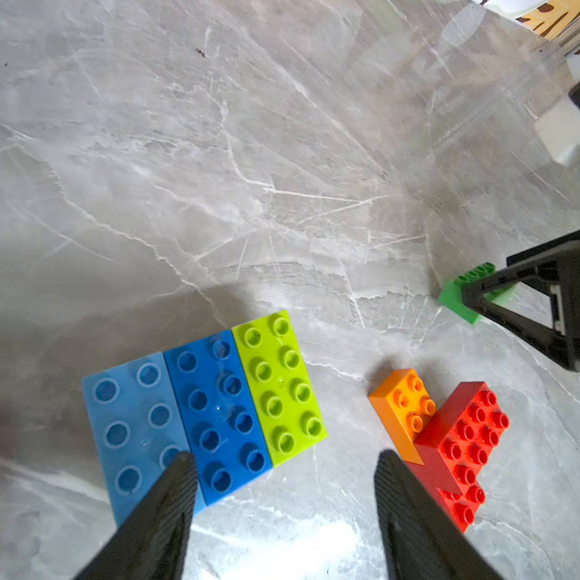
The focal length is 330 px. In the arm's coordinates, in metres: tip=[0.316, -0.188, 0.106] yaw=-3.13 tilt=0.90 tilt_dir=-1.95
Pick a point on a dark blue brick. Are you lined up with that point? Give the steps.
Dark blue brick: at (219, 412)
Spot straight below the gripper: (232, 450)
Error right in the image ≈ -0.006 m
Error up in the image ≈ 0.014 m
Image right, in the arm's axes = (cos(yaw), sin(yaw)) = (cos(-3.13), sin(-3.13)) = (-1.000, -0.012)
Image up, in the arm's axes = (-sin(yaw), cos(yaw)) = (0.012, -1.000)
Move = error right * image right + error up * image up = -0.006 * (-1.000, -0.012) + 0.014 * (0.012, -1.000) = (0.006, -0.014) m
Target = tip + move = (0.316, -0.188) + (0.006, -0.014) = (0.322, -0.202) m
Distance to move = sqrt(0.006^2 + (-0.014)^2) = 0.015 m
Lined up (within 0.02 m)? 0.015 < 0.02, so yes
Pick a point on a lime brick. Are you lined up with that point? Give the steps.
Lime brick: at (282, 386)
Spot straight below the gripper: (232, 450)
Error right in the image ≈ 0.024 m
Error up in the image ≈ 0.025 m
Image right, in the arm's axes = (cos(yaw), sin(yaw)) = (cos(-3.13), sin(-3.13)) = (-1.000, -0.012)
Image up, in the arm's axes = (-sin(yaw), cos(yaw)) = (0.012, -1.000)
Move = error right * image right + error up * image up = 0.024 * (-1.000, -0.012) + 0.025 * (0.012, -1.000) = (-0.024, -0.025) m
Target = tip + move = (0.316, -0.188) + (-0.024, -0.025) = (0.292, -0.213) m
Distance to move = sqrt((-0.024)^2 + (-0.025)^2) = 0.035 m
Lined up (within 0.02 m)? 0.035 >= 0.02, so no
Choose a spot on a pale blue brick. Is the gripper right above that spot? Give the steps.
Pale blue brick: at (129, 416)
Spot straight below the gripper: (232, 450)
Error right in the image ≈ -0.043 m
Error up in the image ≈ 0.013 m
Image right, in the arm's axes = (cos(yaw), sin(yaw)) = (cos(-3.13), sin(-3.13)) = (-1.000, -0.012)
Image up, in the arm's axes = (-sin(yaw), cos(yaw)) = (0.012, -1.000)
Move = error right * image right + error up * image up = -0.043 * (-1.000, -0.012) + 0.013 * (0.012, -1.000) = (0.043, -0.012) m
Target = tip + move = (0.316, -0.188) + (0.043, -0.012) = (0.359, -0.200) m
Distance to move = sqrt(0.043^2 + (-0.012)^2) = 0.045 m
Lined up (within 0.02 m)? 0.045 >= 0.02, so no
